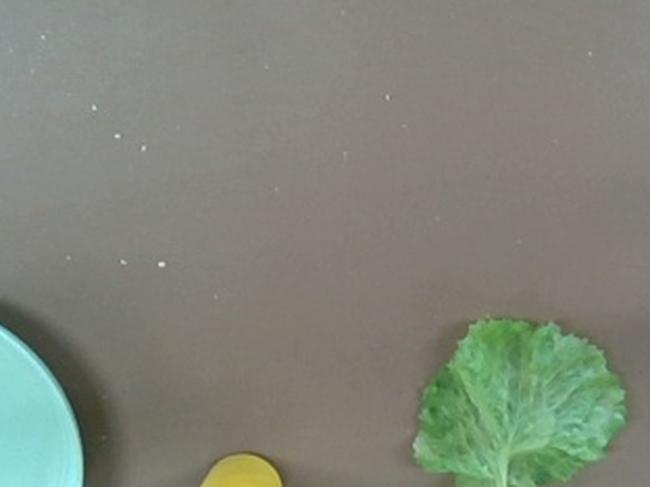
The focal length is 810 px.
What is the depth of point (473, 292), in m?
0.468
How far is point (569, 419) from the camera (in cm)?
46.7
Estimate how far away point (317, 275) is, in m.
0.468
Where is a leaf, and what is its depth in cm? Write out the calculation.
Location: (515, 431)
Edge pixels: (420, 404), (563, 481)
Size in pixels = sqrt((563 - 420)^2 + (481 - 404)^2) = 162 px
Actual size ≈ 9.8 cm
Depth = focal length * actual size / size in pixels = 810 * 9.8 / 162 = 49.0 cm
